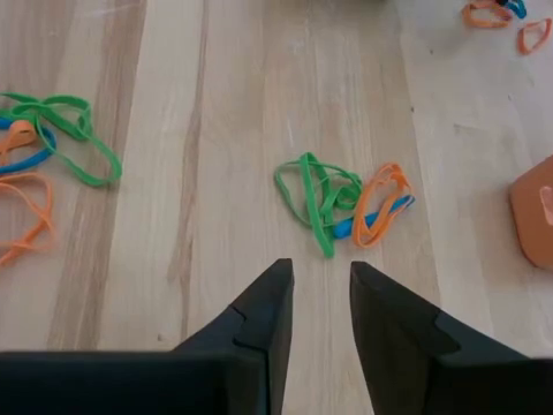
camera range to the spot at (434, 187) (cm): 32
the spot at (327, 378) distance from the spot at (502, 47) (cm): 41
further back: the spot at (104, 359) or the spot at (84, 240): spot at (84, 240)
